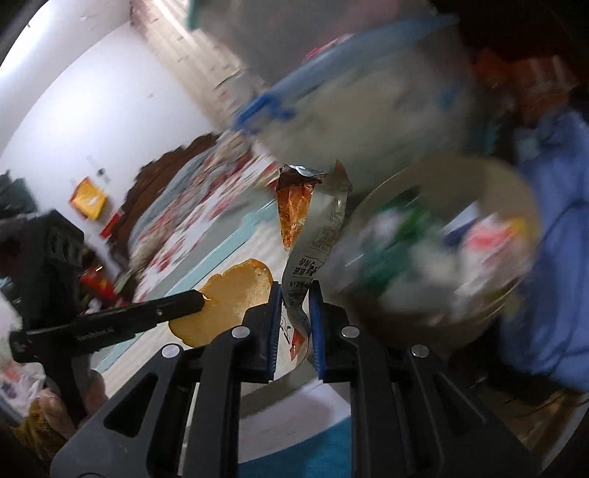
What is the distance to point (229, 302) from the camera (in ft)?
0.612

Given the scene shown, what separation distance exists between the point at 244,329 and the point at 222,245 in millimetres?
396

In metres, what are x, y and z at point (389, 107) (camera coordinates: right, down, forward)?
(0.118, -0.160, 0.231)

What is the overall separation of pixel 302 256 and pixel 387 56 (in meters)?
0.255

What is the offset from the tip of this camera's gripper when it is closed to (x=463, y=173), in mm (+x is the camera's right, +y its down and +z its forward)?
(204, -113, 83)

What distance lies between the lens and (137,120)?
5.937 feet

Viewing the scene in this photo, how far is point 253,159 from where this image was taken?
1.446 metres

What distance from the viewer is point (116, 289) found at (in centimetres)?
165.7

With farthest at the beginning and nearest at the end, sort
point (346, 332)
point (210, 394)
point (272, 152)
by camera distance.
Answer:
point (272, 152) > point (346, 332) > point (210, 394)

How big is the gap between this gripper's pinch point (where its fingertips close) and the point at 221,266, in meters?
0.289

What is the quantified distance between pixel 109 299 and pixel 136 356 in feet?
6.660

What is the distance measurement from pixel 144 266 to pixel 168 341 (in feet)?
4.366

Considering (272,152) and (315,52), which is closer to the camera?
(315,52)

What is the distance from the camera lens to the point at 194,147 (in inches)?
86.48

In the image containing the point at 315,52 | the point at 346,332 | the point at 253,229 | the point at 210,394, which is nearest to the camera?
the point at 210,394

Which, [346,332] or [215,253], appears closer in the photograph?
[346,332]

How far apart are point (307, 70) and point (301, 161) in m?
0.235

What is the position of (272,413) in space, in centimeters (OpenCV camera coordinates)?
(-1.7, 13.9, 13.8)

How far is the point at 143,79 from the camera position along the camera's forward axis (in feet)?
5.521

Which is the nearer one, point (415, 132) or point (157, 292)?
point (415, 132)

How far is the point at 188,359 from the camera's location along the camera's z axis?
6.7 cm

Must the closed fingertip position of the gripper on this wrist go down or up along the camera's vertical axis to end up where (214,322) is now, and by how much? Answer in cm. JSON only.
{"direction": "down", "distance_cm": 3.3}

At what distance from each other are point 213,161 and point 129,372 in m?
1.621

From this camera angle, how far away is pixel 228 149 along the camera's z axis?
58.14 inches

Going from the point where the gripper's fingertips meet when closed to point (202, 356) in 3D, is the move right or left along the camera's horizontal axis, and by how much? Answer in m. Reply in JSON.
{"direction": "left", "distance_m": 0.034}

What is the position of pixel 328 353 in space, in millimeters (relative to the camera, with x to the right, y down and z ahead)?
(12, 41, 71)

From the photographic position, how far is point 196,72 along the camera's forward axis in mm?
1544
